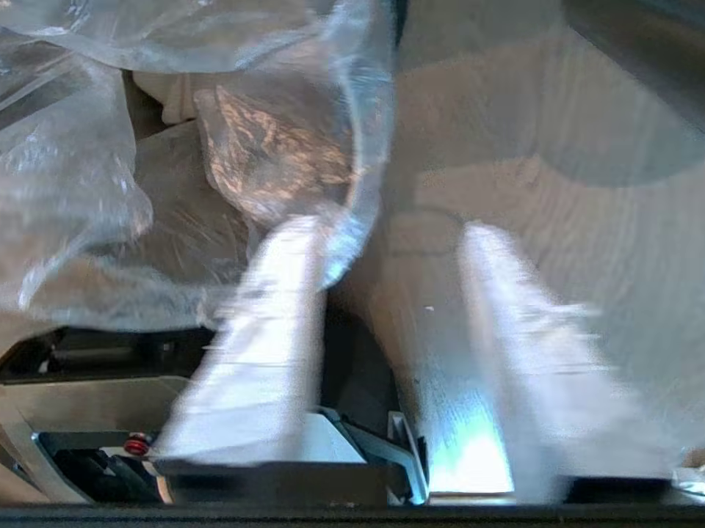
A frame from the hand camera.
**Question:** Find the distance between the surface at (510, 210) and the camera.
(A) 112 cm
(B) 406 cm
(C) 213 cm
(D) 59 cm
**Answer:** D

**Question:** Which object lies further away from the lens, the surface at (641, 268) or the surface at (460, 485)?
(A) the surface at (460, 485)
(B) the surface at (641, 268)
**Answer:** A

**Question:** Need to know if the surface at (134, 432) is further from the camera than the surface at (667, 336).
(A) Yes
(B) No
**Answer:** B

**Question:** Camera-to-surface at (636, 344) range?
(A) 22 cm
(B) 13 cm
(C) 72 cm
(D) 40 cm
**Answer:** C

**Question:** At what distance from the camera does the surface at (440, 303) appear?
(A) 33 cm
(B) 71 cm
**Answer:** B

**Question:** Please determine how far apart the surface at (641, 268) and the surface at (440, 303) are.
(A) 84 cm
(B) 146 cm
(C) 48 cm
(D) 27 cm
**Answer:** D

